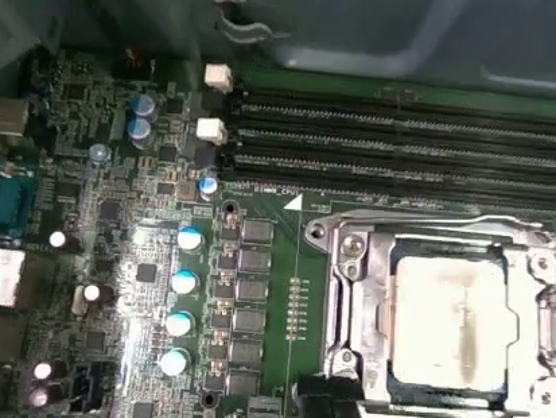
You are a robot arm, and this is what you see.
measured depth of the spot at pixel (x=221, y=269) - 19.2 cm
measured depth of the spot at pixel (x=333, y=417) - 12.7 cm
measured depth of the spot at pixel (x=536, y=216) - 20.0 cm
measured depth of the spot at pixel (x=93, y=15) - 16.8 cm
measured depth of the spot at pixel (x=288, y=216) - 19.7 cm
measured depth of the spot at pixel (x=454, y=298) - 18.5 cm
